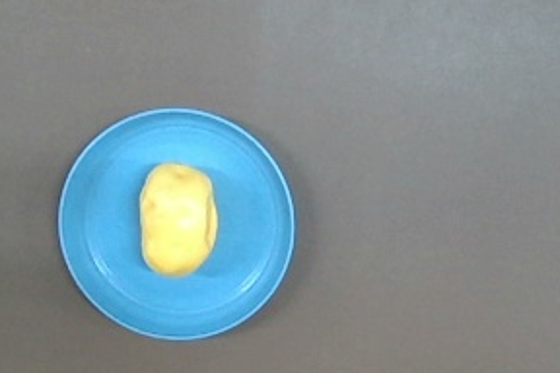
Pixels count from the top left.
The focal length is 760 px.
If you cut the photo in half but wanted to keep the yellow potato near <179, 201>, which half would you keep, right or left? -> Left
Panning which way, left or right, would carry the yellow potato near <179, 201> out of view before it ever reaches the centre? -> Right
